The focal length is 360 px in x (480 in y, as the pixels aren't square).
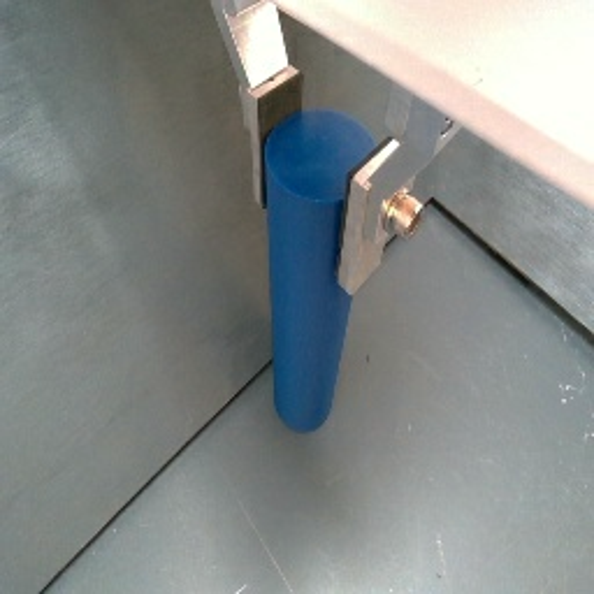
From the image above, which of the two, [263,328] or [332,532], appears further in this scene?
[263,328]

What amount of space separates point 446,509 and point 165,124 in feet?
0.778

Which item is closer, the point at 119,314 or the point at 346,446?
the point at 119,314

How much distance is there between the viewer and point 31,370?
18.0cm

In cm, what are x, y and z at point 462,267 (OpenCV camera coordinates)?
(14.6, -2.0, 30.5)

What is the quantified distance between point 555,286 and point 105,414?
0.324 metres

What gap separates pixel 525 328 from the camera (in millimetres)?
279

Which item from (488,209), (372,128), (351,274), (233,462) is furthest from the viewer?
(488,209)

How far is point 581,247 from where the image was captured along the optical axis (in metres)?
0.272

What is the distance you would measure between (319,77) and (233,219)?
3.91 inches

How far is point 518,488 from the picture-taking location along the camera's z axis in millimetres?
225

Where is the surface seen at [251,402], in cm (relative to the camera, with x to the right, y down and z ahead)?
(-2.6, 5.2, 24.6)

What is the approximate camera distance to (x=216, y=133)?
0.220 meters

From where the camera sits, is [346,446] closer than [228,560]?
No

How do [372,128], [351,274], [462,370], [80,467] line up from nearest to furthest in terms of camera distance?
1. [351,274]
2. [80,467]
3. [462,370]
4. [372,128]

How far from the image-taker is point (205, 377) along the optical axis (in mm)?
227

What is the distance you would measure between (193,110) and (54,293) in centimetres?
10.7

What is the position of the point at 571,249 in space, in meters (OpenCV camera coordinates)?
(0.216, -0.029, 0.275)

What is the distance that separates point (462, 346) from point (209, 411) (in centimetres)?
18.6

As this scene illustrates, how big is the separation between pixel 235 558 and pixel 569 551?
0.636 ft

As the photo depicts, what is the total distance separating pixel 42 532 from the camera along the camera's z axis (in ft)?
0.614

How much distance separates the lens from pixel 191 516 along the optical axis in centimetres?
21.3

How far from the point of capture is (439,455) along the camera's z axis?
0.764 feet
